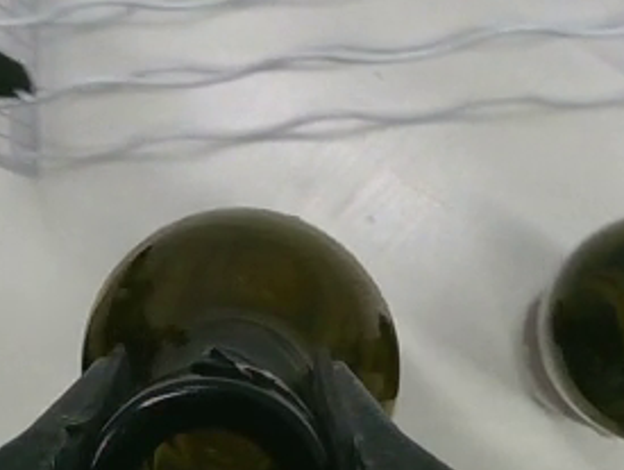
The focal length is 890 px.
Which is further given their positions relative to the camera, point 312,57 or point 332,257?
point 312,57

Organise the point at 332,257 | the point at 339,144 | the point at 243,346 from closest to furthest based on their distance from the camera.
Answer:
the point at 243,346, the point at 332,257, the point at 339,144

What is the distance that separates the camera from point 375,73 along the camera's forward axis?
500 millimetres

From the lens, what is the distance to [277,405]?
4.20 inches

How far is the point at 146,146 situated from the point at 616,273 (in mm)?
315

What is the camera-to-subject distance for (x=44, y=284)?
51.5 centimetres

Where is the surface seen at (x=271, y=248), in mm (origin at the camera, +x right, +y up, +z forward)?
(-9, -3, 188)

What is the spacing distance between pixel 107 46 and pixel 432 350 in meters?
0.261

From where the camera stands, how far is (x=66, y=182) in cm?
52.2

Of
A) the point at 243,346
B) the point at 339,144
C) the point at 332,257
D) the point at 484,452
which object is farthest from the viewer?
the point at 339,144

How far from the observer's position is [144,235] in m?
0.509

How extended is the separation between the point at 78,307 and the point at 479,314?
226 millimetres

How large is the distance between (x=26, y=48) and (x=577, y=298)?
1.280ft

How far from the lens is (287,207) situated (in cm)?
49.7

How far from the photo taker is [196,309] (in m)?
0.178

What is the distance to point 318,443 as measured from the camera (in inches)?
4.03

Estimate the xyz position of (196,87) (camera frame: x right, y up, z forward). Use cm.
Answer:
(-6.8, 8.5, 51.7)

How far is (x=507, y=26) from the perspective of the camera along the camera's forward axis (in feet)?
1.613

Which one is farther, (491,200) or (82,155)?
(82,155)

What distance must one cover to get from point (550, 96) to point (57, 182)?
283mm

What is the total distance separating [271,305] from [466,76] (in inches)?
13.46

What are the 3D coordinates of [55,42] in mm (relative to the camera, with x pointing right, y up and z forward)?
(-157, 118, 538)

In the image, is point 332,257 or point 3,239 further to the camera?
point 3,239
